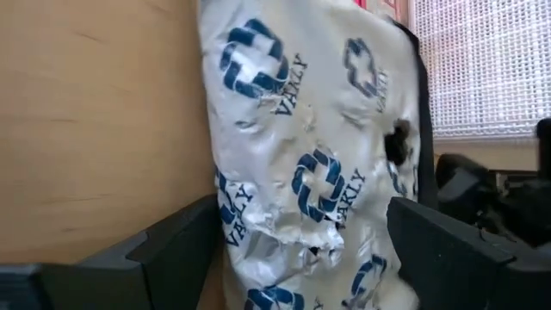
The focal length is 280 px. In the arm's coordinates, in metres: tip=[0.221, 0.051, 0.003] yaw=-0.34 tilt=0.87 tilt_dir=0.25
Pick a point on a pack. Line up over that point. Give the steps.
Pack: pixel (311, 147)
Spot straight below the gripper: (303, 206)
Gap right in the picture ≈ -0.013 m (measured parallel to the ground, though from here the point appears right of the landing spot)
Gap up in the picture ≈ 0.021 m
Picture right, in the arm's axes = (cos(yaw), sin(yaw)) = (cos(-0.34), sin(-0.34)) = (0.943, -0.333)
Picture up, in the arm's axes = (-sin(yaw), cos(yaw)) = (0.333, 0.943)
Move = gap right * picture right + gap up * picture up = -0.013 * (0.943, -0.333) + 0.021 * (0.333, 0.943) = (-0.005, 0.024) m
New position = tip + move = (0.221, 0.051) + (-0.005, 0.024) = (0.216, 0.075) m
Distance to move = sqrt((-0.005)^2 + 0.024^2) = 0.025 m
Already lined up (within 0.02 m)? 0.025 >= 0.02, so no
